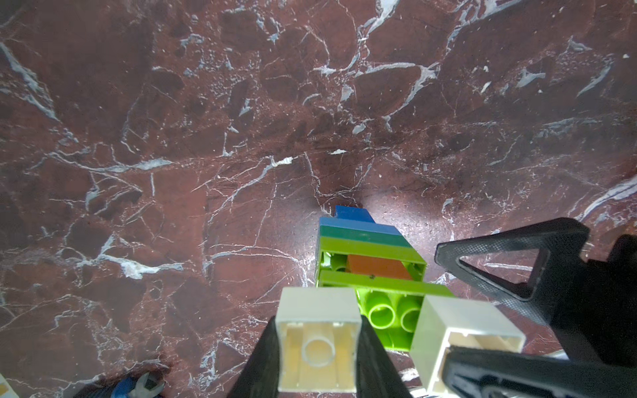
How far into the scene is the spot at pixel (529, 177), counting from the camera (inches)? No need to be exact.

It's roughly 9 inches from the lens.

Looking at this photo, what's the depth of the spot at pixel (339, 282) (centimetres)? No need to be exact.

It's roughly 10 centimetres from the lens.

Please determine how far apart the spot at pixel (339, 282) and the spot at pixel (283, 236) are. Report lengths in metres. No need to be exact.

It's about 0.14 metres.

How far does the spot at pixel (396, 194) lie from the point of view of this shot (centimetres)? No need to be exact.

Around 22 centimetres.

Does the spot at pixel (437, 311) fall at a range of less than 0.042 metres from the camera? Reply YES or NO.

NO

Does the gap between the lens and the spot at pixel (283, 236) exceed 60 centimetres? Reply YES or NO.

NO

